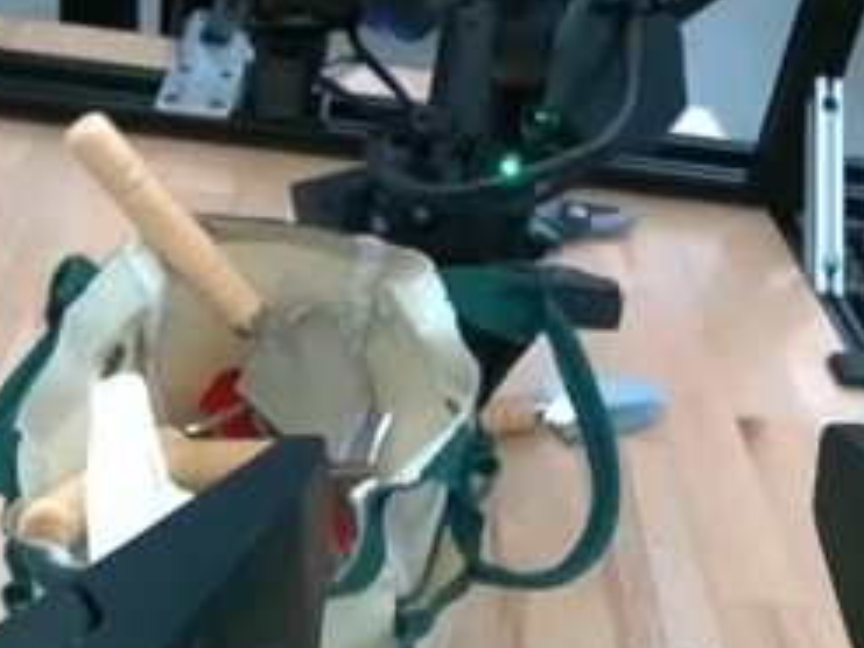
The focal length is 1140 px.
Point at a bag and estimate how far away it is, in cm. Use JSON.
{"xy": [127, 313], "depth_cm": 37.8}
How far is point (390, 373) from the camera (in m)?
0.400
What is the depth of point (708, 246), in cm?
76.7
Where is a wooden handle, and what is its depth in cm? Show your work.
Location: (166, 225)
Edge pixels: (77, 121), (255, 328)
Apparent size = √((255 − 77)² + (328 − 121)²) = 273 px
Physical size ≈ 9.5 cm
Distance = focal length × physical size / apparent size = 1140 × 9.5 / 273 = 39.7 cm
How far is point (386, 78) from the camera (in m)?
0.839
